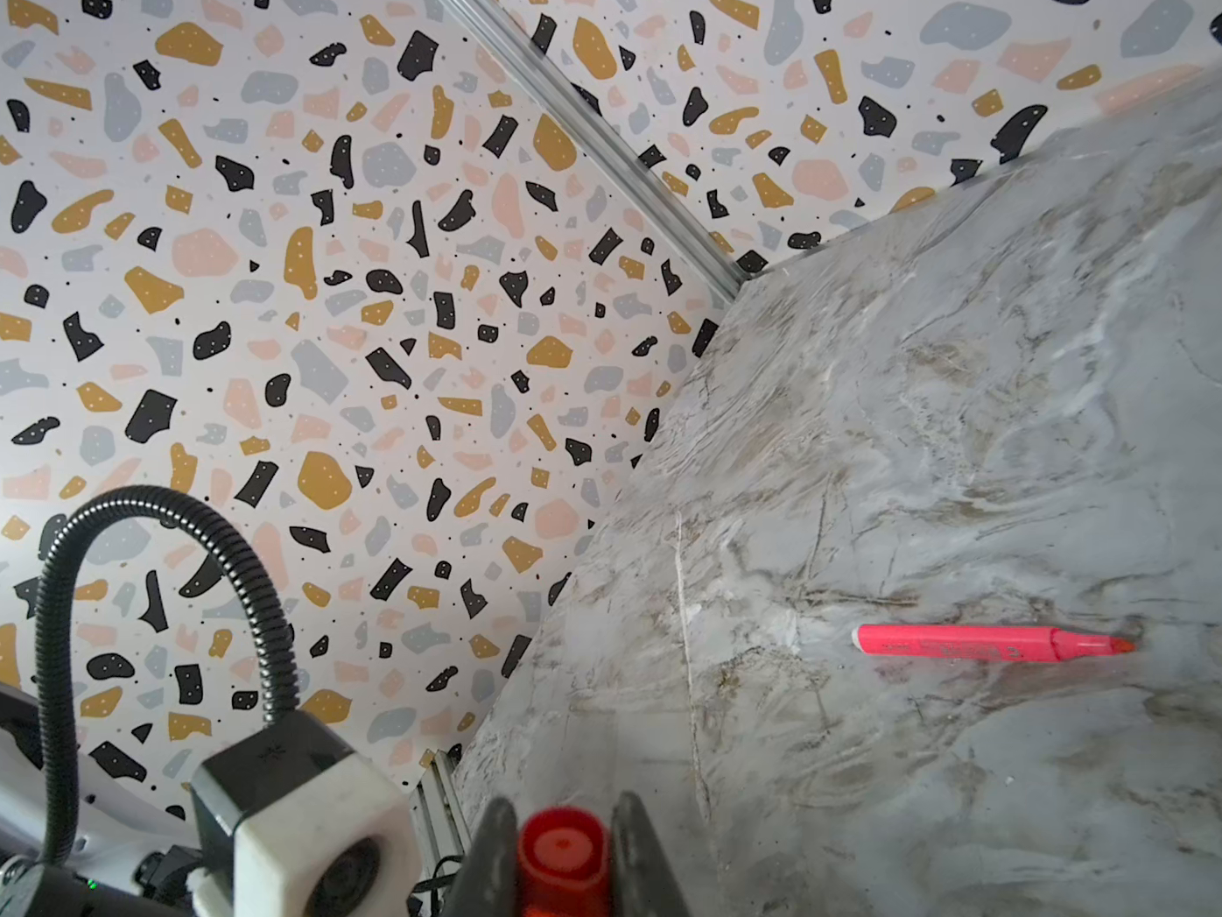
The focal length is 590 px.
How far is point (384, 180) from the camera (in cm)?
71.6
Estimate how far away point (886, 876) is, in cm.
27.1
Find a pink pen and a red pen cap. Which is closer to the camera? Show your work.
Pink pen: at (930, 642), depth ≈ 30.5 cm
Red pen cap: at (562, 850), depth ≈ 7.9 cm
Comparison: 7.9 < 30.5
Answer: red pen cap
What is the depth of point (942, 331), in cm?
44.5
